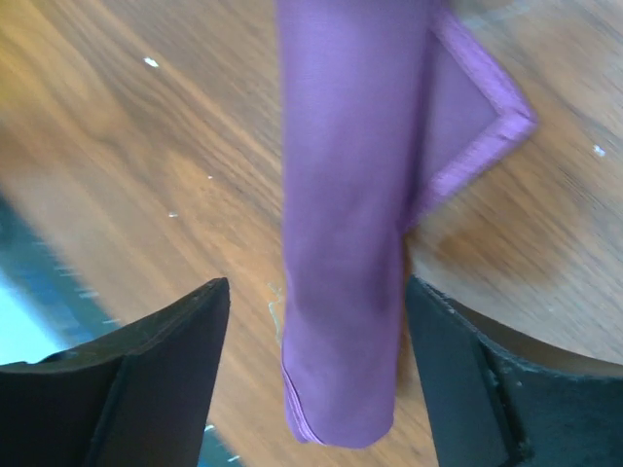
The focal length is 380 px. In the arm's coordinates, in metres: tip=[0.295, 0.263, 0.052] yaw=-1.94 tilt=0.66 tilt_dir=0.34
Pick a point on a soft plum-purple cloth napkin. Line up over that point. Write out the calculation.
Soft plum-purple cloth napkin: pixel (401, 109)
Where the gripper would land: (357, 246)
Gap right in the image ≈ 0.026 m
Gap up in the image ≈ 0.065 m
Image right, in the arm's axes = (cos(yaw), sin(yaw)) = (cos(-1.94), sin(-1.94)) = (-0.361, -0.933)
Image up, in the arm's axes = (-sin(yaw), cos(yaw)) = (0.933, -0.361)
Move = gap right × image right + gap up × image up = 0.026 × (-0.361, -0.933) + 0.065 × (0.933, -0.361) = (0.051, -0.048) m
Goal = tip + move = (0.295, 0.263) + (0.051, -0.048) = (0.346, 0.215) m
Length of the move = √(0.051² + (-0.048)²) = 0.070 m
Lined up already (within 0.02 m)? 0.070 ≥ 0.02, so no
